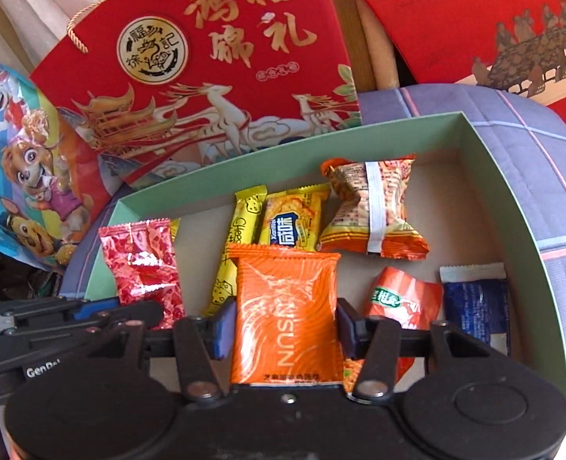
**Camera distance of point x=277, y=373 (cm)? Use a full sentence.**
Point x=277, y=373 has a depth from the camera of 11.6 cm.

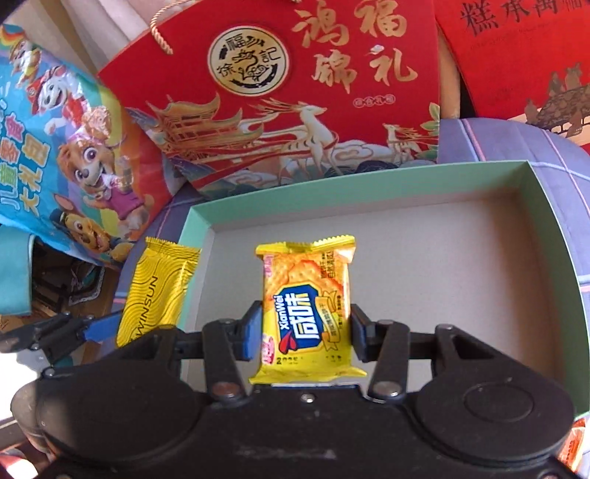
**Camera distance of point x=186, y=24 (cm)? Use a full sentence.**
Point x=186, y=24 has a depth from the camera of 15.6 cm.

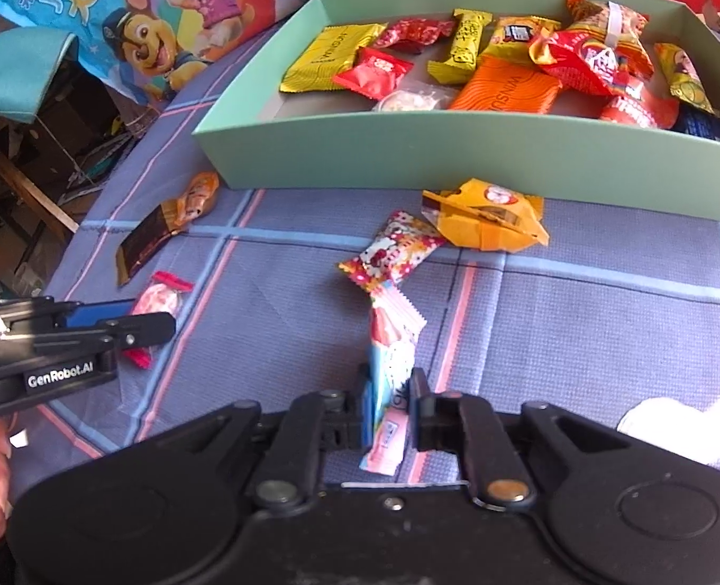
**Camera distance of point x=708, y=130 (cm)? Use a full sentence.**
Point x=708, y=130 has a depth from the camera of 16.9 cm.

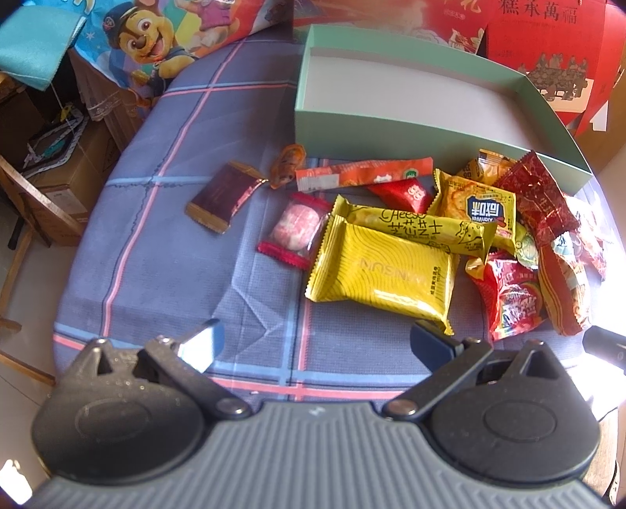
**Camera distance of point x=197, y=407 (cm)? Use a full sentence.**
Point x=197, y=407 has a depth from the camera of 5.7 cm.

